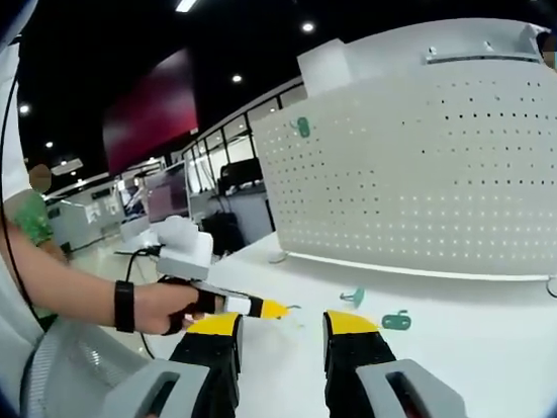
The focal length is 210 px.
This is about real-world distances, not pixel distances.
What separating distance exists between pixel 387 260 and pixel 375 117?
10.86 inches

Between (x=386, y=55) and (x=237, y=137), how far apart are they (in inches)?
147.76

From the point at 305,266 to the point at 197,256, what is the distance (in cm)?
32.1

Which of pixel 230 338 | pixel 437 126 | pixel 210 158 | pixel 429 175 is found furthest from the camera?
pixel 210 158

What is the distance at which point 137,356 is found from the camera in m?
0.224

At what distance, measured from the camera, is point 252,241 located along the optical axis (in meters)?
2.654

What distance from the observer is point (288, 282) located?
0.450 meters

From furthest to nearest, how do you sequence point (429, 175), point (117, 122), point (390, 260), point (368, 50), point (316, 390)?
1. point (368, 50)
2. point (117, 122)
3. point (390, 260)
4. point (429, 175)
5. point (316, 390)

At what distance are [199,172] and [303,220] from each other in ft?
18.722

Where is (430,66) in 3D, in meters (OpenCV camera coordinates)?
(0.237, -0.228, 0.216)

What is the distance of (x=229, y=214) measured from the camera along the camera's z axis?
2.708 meters

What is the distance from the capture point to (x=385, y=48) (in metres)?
1.928

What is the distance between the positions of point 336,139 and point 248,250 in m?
0.469

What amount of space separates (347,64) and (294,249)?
2.654 metres

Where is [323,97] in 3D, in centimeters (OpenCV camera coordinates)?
(8.8, -21.9, 37.4)

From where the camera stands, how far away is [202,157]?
5578 millimetres

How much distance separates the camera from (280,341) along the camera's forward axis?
0.925 feet

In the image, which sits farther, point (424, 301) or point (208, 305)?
point (424, 301)

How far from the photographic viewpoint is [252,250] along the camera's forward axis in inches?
27.32

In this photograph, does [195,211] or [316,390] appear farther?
[195,211]

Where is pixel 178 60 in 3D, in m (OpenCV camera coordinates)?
(-0.359, -0.533, 0.565)

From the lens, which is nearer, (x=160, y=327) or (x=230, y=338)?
(x=230, y=338)

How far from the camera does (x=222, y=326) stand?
0.086 meters
